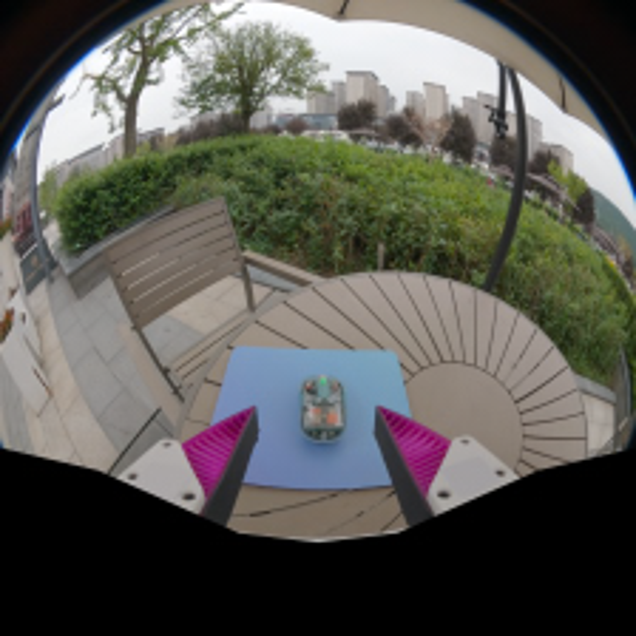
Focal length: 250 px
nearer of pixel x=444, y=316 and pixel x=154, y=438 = pixel x=444, y=316
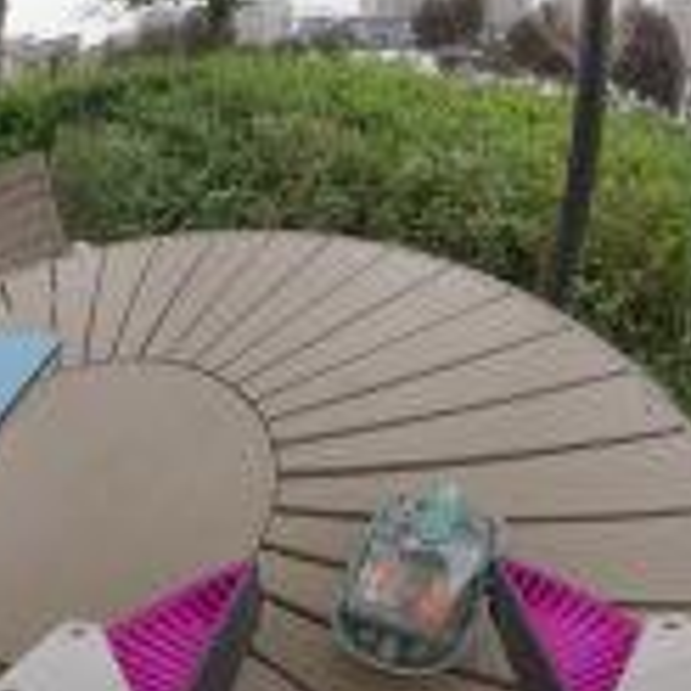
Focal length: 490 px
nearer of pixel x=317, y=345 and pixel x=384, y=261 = pixel x=317, y=345
